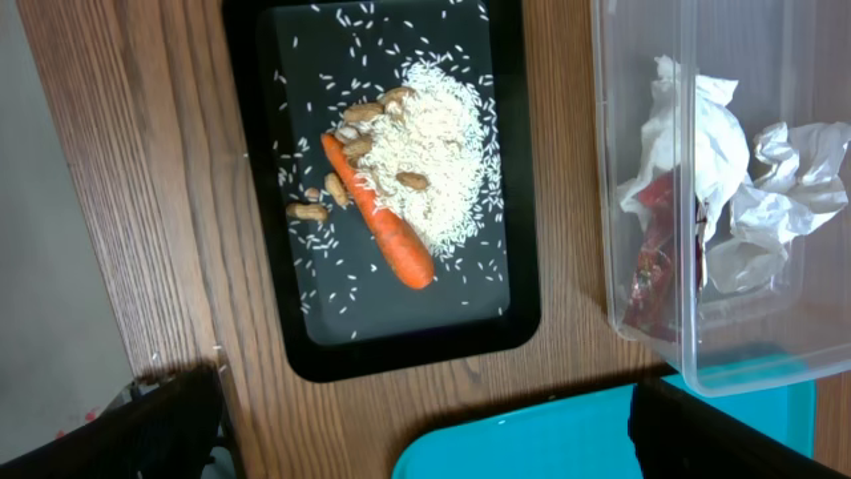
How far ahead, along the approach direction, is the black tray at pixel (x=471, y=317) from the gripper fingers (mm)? 221 millimetres.
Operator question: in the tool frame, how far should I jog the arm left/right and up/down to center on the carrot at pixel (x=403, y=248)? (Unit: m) Left: 0.017 metres and down: 0.069 metres.
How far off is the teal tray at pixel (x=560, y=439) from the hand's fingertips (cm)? 35.3 centimetres.
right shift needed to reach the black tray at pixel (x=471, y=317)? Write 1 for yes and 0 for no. 1
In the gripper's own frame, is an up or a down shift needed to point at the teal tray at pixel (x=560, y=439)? Down.
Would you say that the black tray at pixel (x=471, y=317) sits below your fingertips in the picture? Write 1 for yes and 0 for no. 0.
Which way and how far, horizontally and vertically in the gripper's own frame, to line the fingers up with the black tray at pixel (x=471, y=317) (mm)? Right: 37 millimetres and down: 140 millimetres.
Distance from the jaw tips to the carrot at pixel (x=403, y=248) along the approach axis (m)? 0.206 metres.
